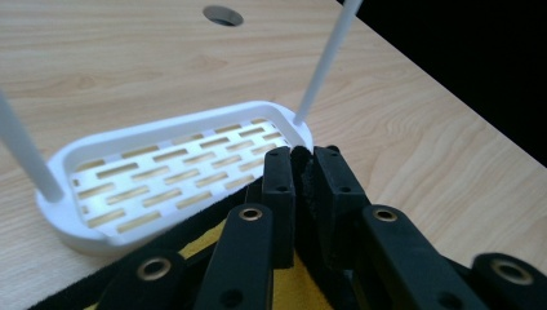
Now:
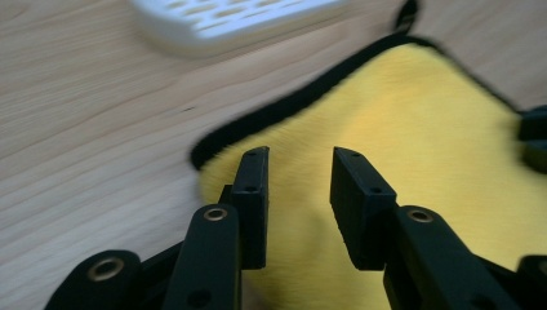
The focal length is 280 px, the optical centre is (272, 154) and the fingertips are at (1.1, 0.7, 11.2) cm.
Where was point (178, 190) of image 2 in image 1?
out of view
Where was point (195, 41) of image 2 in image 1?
[111, 248]
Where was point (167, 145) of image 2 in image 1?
out of view
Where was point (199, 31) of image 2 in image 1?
[117, 239]
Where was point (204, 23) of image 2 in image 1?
[128, 217]
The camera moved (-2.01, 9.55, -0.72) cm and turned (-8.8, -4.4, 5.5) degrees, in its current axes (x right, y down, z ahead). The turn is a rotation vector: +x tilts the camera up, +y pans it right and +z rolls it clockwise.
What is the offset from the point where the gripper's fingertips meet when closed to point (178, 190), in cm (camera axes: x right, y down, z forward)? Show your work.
Same point in image 1: out of view, so can't triangulate
Depth by eye ≈ 12.4 cm
Right of the camera = (x − centre x) × depth ÷ focal length = (178 − 272) × 12.4 ÷ 280 = -4.2 cm
Down from the camera = (y − centre y) × depth ÷ focal length = (190 − 154) × 12.4 ÷ 280 = 1.6 cm
From the fingertips = (right, down, depth) − fingertips = (-4.2, 1.6, 12.4) − (1.1, 0.7, 11.2) = (-5.3, 0.9, 1.2) cm
Between the fingers? no
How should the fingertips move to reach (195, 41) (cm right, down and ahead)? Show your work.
Same point in image 1: (111, 248)
Lens distortion: small
Corrected for the turn = (111, 248) rotated by (8.8, 4.4, -5.5) degrees = (151, 212)
Shift in y = 212 − 41 = 171 px
Pixels from centre = 212 − 154 = 58 px
Depth = (focal length × move down − pixels from centre × move ahead) ÷ shift = (280 × 9.55 − 58 × (-0.72)) ÷ 171 = (2674 − (-41.76)) ÷ 171 = 2715.76 ÷ 171 = 15.9 cm
Right of the camera = (x − centre x) × depth ÷ focal length = (195 − 272) × 15.9 ÷ 280 = -4.4 cm
Down from the camera = (y − centre y) × depth ÷ focal length = (41 − 154) × 15.9 ÷ 280 = -6.4 cm
From the fingertips = (right, down, depth) − fingertips = (-4.4, -6.4, 15.9) − (1.1, 0.7, 11.2) = (-5.5, -7.1, 4.7) cm
Between the fingers? no
